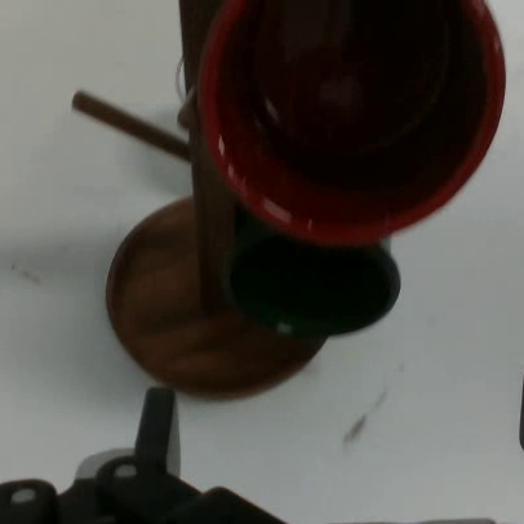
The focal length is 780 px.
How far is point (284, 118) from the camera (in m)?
0.34
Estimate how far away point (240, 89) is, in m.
0.31
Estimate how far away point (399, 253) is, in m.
0.51
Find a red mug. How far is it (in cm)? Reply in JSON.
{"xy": [351, 112], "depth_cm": 34.3}
